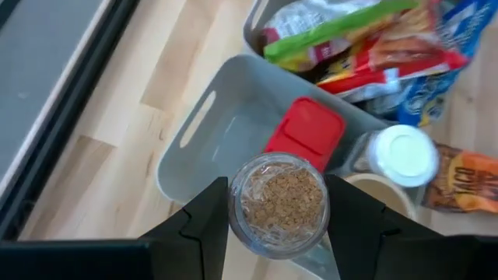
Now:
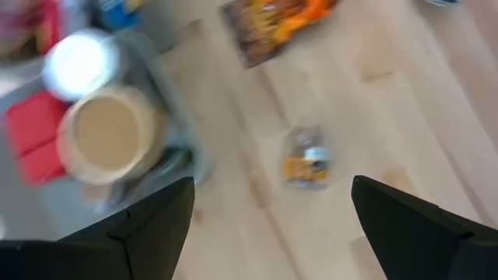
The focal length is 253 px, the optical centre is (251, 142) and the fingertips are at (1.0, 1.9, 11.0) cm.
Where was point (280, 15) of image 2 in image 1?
[477, 189]
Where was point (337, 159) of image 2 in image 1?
out of view
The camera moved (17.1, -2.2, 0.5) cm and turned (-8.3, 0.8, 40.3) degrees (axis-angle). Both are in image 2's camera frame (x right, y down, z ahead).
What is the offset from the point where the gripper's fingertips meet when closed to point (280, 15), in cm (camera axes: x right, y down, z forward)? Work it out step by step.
In image 1: (477, 189)
Lens distortion: small
Corrected for the turn = (477, 189) rotated by (8.3, -0.8, -40.3) degrees = (441, -3)
Disparity in x = 441 - 280 = 161 px
Pixels from centre = 441 - 251 = 190 px
Depth = (focal length * move right - pixels from centre * move ahead) / disparity = (253 * 17.1 - 190 * 0.5) / 161 = (4326.3 - 95) / 161 = 4231.3 / 161 = 26.3 cm
Right of the camera = (x - centre x) * depth / focal length = (280 - 251) * 26.3 / 253 = 3.0 cm
Down from the camera = (y - centre y) * depth / focal length = (15 - 142) * 26.3 / 253 = -13.2 cm
From the fingertips = (right, down, depth) - fingertips = (3.0, -13.2, 26.3) - (1.0, 1.9, 11.0) = (2.0, -15.1, 15.3) cm
Would the fingertips close on that exact spot? no
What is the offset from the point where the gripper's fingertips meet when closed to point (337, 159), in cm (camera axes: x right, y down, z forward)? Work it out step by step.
In image 1: out of view, so can't triangulate
Estimated depth: about 25.8 cm
Right of the camera = (x - centre x) * depth / focal length = (337 - 251) * 25.8 / 253 = 8.8 cm
Down from the camera = (y - centre y) * depth / focal length = (159 - 142) * 25.8 / 253 = 1.7 cm
From the fingertips = (right, down, depth) - fingertips = (8.8, 1.7, 25.8) - (1.0, 1.9, 11.0) = (7.8, -0.2, 14.8) cm
Would the fingertips close on that exact spot? no
